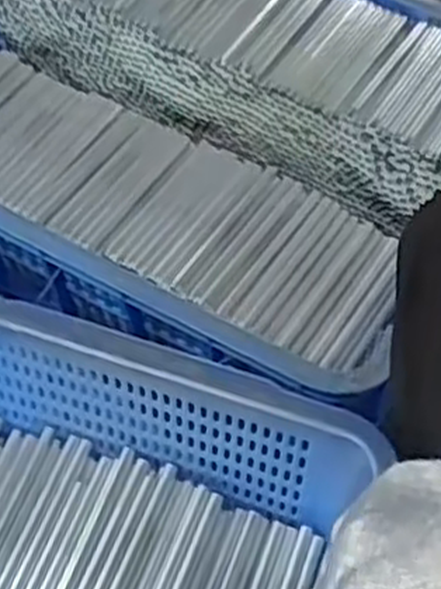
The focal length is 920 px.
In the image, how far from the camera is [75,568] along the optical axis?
22.44 inches

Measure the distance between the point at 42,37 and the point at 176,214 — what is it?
33.8 cm

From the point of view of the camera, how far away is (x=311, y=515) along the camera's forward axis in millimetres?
564

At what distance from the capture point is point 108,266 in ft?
2.47

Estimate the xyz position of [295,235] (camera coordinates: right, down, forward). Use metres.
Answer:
(0.064, -0.048, 0.777)

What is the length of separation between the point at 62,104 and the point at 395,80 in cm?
30.6

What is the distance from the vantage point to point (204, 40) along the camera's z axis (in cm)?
94.6

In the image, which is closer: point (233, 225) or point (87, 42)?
point (233, 225)

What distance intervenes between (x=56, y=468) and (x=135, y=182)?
0.947ft

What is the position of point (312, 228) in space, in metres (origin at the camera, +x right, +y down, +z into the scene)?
(0.078, -0.054, 0.775)

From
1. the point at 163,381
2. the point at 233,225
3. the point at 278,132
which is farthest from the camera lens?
the point at 278,132

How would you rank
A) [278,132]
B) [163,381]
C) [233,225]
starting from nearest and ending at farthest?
[163,381], [233,225], [278,132]

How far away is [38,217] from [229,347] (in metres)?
0.21

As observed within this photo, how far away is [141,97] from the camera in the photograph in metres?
1.00

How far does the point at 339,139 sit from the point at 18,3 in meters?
0.38

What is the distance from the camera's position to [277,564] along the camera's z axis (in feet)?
1.85

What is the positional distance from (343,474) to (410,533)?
26.5cm

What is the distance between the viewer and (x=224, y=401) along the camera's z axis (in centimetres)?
53.6

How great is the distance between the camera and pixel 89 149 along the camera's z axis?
826mm

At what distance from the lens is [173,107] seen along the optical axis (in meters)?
0.98

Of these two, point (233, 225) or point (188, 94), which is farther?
point (188, 94)

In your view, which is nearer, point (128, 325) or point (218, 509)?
point (218, 509)

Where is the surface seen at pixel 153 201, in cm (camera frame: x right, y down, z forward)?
(-5.6, -7.7, 79.6)
